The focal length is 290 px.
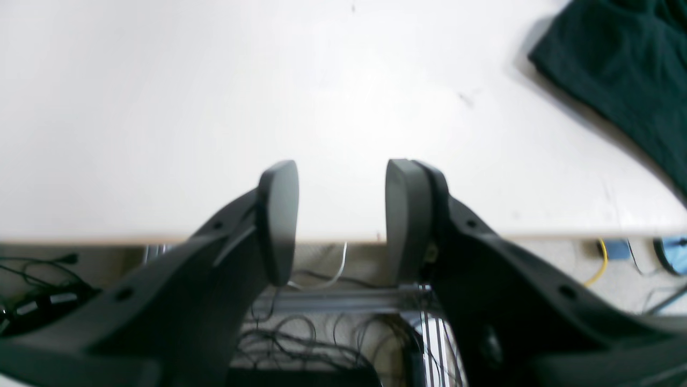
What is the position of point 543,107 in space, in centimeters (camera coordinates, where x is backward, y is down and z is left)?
(-21.3, -6.6, -14.3)

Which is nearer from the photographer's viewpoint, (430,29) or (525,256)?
(525,256)

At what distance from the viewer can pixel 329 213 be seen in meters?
0.202

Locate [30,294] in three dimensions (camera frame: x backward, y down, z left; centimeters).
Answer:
(-86.4, 29.7, 96.9)

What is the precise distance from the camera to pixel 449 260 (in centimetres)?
8.5

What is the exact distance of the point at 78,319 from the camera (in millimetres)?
51

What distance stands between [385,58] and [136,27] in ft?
0.682

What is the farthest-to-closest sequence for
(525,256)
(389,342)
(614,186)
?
1. (389,342)
2. (614,186)
3. (525,256)

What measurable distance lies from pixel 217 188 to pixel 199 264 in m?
0.153

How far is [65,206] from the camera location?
206 mm

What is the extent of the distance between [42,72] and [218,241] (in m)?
0.286

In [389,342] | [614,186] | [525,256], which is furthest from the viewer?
[389,342]

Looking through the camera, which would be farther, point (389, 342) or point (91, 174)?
point (389, 342)

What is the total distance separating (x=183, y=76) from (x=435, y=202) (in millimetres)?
232

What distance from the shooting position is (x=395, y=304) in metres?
0.864

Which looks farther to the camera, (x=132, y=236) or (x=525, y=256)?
(x=132, y=236)

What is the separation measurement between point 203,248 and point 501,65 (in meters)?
0.243

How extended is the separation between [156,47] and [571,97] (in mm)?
325

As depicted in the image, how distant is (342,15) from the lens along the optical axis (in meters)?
0.238

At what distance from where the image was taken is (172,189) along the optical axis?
0.208 meters

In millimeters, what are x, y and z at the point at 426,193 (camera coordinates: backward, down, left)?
(-89, -1, -23)

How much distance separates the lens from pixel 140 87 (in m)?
0.227

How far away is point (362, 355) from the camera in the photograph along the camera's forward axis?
874 millimetres
